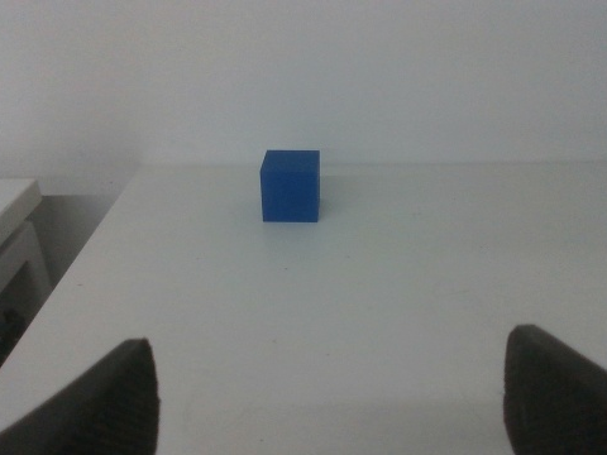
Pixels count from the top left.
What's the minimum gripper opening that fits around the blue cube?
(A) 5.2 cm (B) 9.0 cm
(A)
